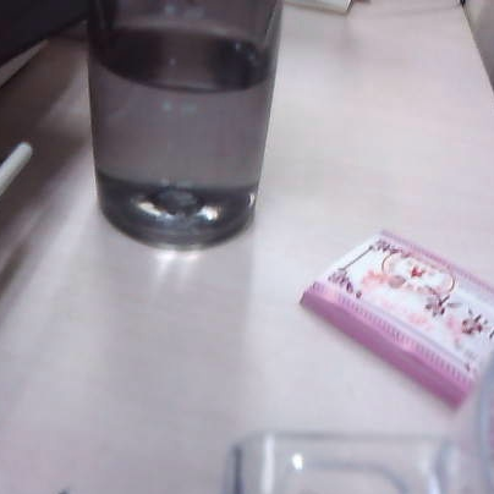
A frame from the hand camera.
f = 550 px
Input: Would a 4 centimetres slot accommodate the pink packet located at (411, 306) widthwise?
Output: No
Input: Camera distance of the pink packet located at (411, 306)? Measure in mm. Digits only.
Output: 210
